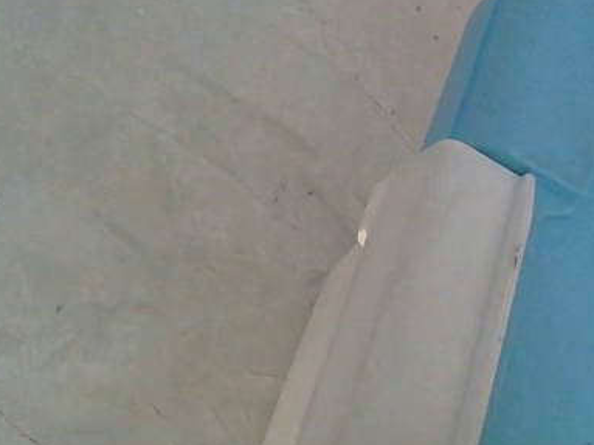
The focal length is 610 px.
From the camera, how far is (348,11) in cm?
33.3

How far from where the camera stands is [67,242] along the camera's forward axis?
0.255m

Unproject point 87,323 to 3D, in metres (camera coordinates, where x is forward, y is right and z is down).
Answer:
(0.247, -0.081, 0.040)

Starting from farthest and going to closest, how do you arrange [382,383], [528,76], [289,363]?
[289,363] > [528,76] > [382,383]

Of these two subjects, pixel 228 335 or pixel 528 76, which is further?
pixel 228 335

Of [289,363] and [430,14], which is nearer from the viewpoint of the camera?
[289,363]

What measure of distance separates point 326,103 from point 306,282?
9.4cm

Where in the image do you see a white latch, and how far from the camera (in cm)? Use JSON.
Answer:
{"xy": [408, 362], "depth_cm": 8.9}

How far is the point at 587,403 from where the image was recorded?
10.6 centimetres

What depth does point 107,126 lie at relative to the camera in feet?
0.902

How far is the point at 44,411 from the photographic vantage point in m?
0.233

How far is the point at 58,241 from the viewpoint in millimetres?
254

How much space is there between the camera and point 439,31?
0.349 meters

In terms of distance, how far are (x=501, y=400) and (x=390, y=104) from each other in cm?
24.3

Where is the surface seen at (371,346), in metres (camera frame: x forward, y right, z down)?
(0.091, 0.011, 0.019)

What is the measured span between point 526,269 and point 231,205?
0.186 metres

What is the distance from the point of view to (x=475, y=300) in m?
0.095

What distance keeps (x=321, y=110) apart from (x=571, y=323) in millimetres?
217
